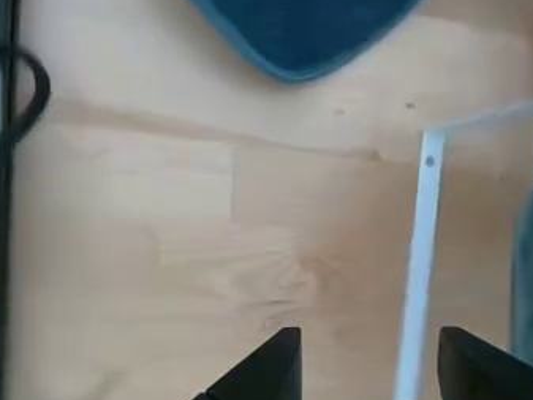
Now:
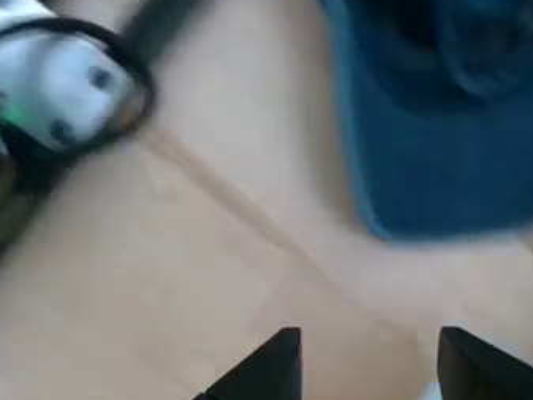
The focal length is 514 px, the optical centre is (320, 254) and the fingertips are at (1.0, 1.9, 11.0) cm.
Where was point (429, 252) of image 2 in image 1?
[346, 71]
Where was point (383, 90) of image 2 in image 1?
out of view
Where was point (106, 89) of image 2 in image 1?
out of view
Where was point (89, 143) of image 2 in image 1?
[4, 140]
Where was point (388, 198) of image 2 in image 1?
[274, 45]
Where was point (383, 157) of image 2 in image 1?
[248, 5]
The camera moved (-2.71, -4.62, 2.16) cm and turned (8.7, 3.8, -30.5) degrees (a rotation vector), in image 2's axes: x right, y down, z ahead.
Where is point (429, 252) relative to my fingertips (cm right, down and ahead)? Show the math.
Same point in image 1: (346, 71)
Lens distortion: small
Without the rotation = (346, 71) rotated by (-8.7, -3.8, 30.5) degrees = (379, 180)
Parallax in y = 180 - 252 = -72 px
Pixels from centre = 180 - 254 = -74 px
Depth = (focal length * move down - pixels from centre * move ahead) / parallax = (514 * (-4.62) - (-74) * 2.16) / (-72) = (-2374.68 - (-159.84)) / (-72) = -2214.84 / (-72) = 30.8 cm
Right of the camera = (x - centre x) * depth / focal length = (429 - 320) * 30.8 / 514 = 6.5 cm
Down from the camera = (y - centre y) * depth / focal length = (252 - 254) * 30.8 / 514 = -0.1 cm
From the fingertips = (right, down, depth) - fingertips = (6.5, -0.1, 30.8) - (1.0, 1.9, 11.0) = (5.5, -2.0, 19.8) cm
Between the fingers? no
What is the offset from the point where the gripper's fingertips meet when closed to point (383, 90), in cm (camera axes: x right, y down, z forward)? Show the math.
Same point in image 1: out of view, so can't triangulate
Estimated depth ≈ 26.3 cm
Right of the camera = (x - centre x) * depth / focal length = (383 - 320) * 26.3 / 514 = 3.2 cm
Down from the camera = (y - centre y) * depth / focal length = (90 - 254) * 26.3 / 514 = -8.4 cm
From the fingertips = (right, down, depth) - fingertips = (3.2, -8.4, 26.3) - (1.0, 1.9, 11.0) = (2.2, -10.3, 15.3) cm
Between the fingers? no
